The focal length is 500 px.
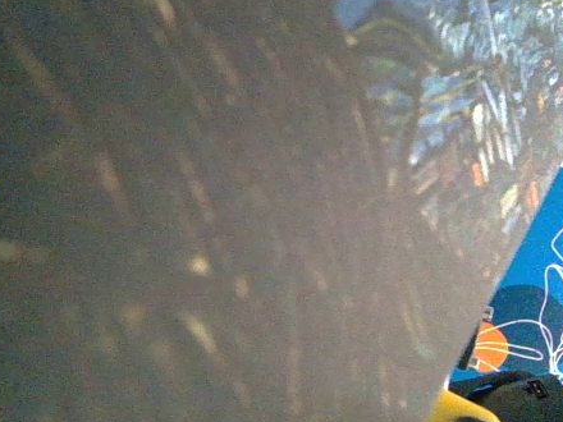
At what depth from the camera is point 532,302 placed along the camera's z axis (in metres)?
0.653

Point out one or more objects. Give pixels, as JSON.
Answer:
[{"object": "tin", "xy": [230, 195]}]

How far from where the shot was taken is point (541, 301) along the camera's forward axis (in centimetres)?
65.2

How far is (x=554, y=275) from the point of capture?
0.654 metres

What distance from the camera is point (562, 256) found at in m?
0.656

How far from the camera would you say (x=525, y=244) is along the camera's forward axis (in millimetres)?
663

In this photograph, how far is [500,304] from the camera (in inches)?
25.89

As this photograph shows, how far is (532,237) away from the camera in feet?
2.174

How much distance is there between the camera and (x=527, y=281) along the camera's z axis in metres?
0.657
